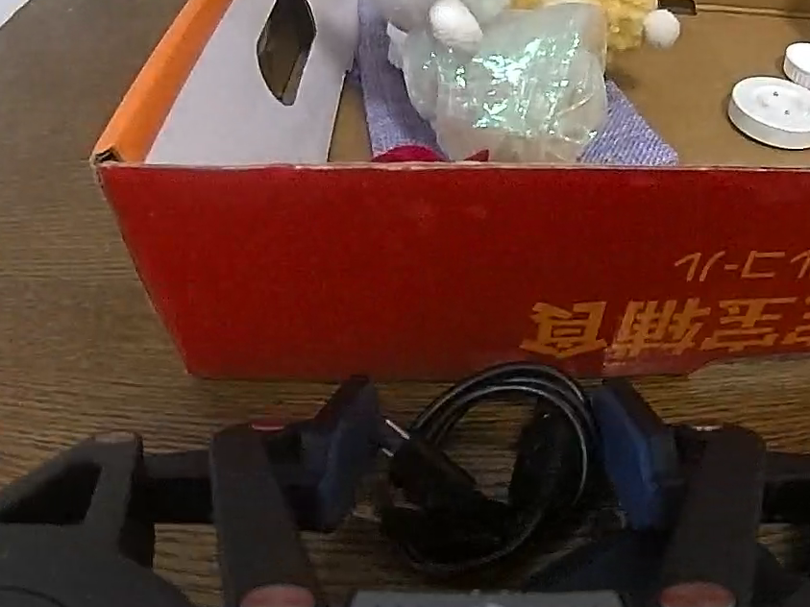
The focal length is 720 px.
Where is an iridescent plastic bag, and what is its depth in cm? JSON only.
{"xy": [530, 96], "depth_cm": 19.9}
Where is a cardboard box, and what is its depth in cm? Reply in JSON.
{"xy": [284, 256], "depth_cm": 14.2}
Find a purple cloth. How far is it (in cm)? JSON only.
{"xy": [626, 140], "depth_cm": 24.6}
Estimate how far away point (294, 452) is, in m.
0.099
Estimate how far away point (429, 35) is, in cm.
20.1
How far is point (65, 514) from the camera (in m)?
0.078
